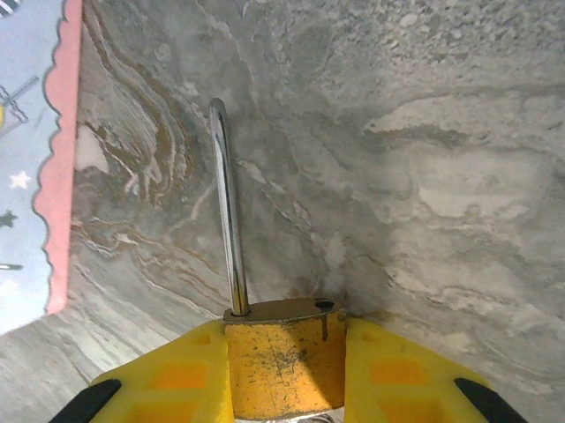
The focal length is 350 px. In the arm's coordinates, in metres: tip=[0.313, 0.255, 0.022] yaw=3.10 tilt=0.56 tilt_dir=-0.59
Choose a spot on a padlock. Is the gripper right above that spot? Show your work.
Padlock: pixel (281, 363)
Where the gripper would land: (287, 342)
Error right in the picture ≈ 0.005 m
Error up in the picture ≈ 0.002 m
Picture right, in the arm's axes = (cos(yaw), sin(yaw)) = (cos(3.10), sin(3.10)) = (-0.999, 0.042)
Picture up, in the arm's axes = (-sin(yaw), cos(yaw)) = (-0.042, -0.999)
Move = error right * picture right + error up * picture up = 0.005 * (-0.999, 0.042) + 0.002 * (-0.042, -0.999) = (-0.005, -0.002) m
Target = tip + move = (0.313, 0.255) + (-0.005, -0.002) = (0.308, 0.253) m
Length of the move = sqrt((-0.005)^2 + (-0.002)^2) = 0.005 m
Lined up (within 0.02 m)? 0.005 < 0.02, so yes
